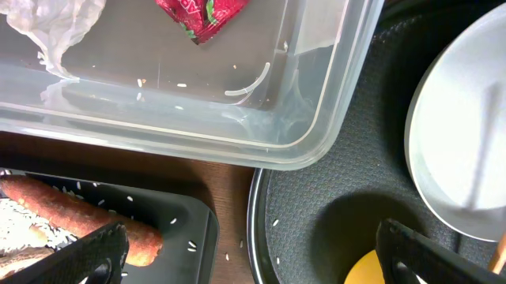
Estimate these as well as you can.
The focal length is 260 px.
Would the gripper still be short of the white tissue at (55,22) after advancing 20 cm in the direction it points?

no

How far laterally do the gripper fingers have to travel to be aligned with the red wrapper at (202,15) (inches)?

Should be 1.3 in left.

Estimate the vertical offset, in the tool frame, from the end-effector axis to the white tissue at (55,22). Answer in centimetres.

You'd move 7.0 cm up.

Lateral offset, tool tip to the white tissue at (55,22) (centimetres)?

From here, 12.3 cm left.

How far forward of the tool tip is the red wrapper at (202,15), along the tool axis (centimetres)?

Close to 11.4 cm.

